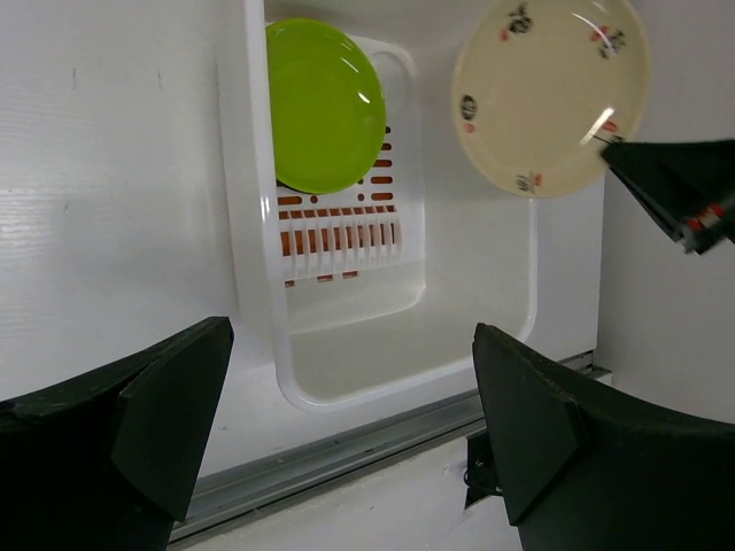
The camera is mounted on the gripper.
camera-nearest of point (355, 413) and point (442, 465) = Point (355, 413)
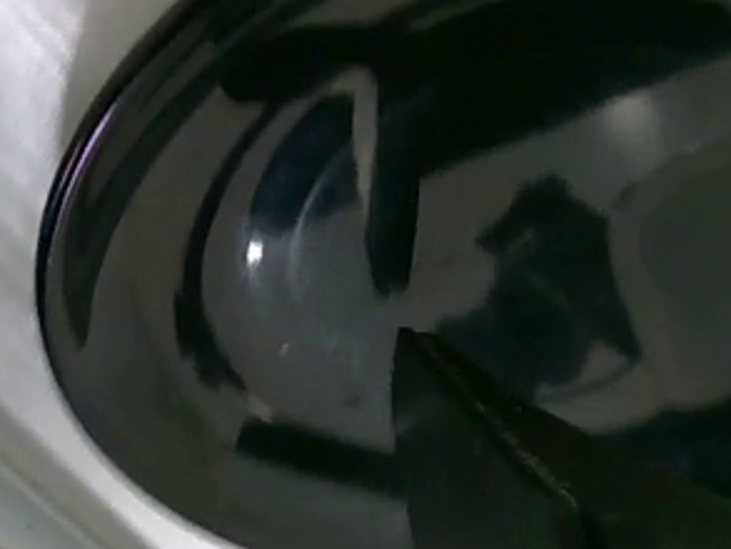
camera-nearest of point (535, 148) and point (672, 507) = Point (672, 507)
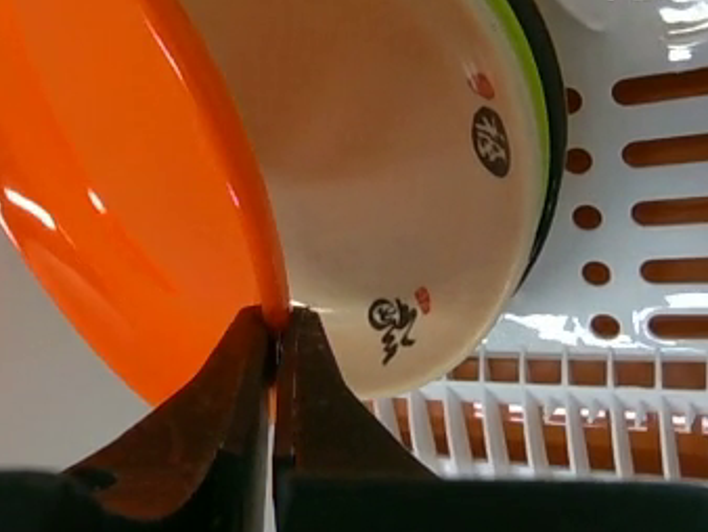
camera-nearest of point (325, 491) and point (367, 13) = Point (325, 491)
